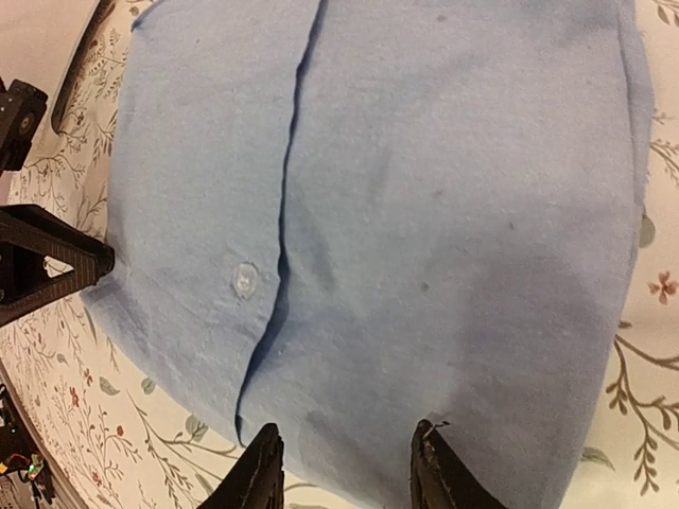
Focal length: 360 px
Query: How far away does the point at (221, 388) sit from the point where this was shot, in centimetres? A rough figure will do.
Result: 14 centimetres
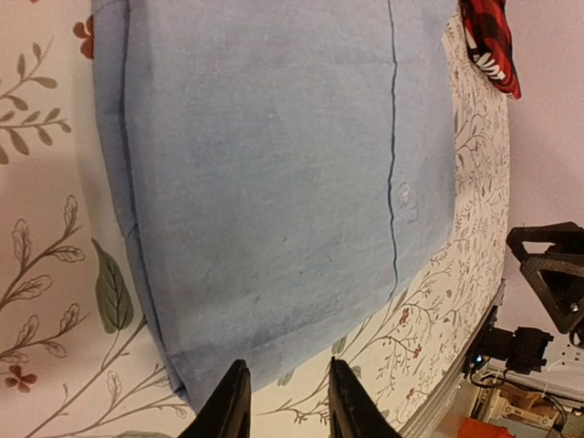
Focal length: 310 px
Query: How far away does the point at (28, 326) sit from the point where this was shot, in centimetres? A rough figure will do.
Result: 7 centimetres
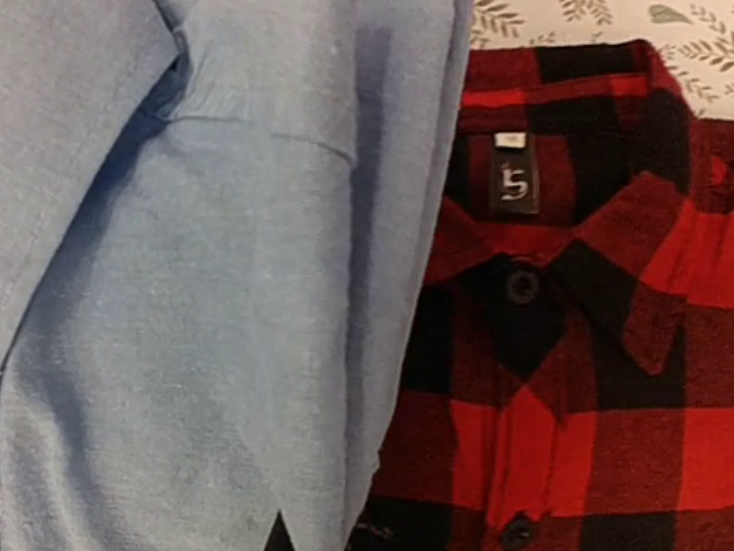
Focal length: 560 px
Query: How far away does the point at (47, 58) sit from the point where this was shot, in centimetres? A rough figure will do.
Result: 13 centimetres
